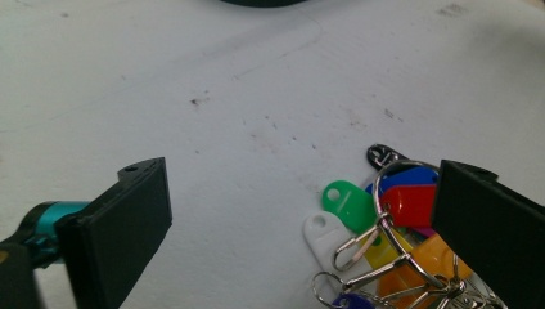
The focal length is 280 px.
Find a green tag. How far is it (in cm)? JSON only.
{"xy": [347, 201], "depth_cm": 15.7}
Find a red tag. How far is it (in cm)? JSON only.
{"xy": [408, 200], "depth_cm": 14.8}
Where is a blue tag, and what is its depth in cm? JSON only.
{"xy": [420, 175], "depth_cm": 16.7}
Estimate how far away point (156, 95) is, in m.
0.20
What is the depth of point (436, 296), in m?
0.12
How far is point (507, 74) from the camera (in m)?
0.28
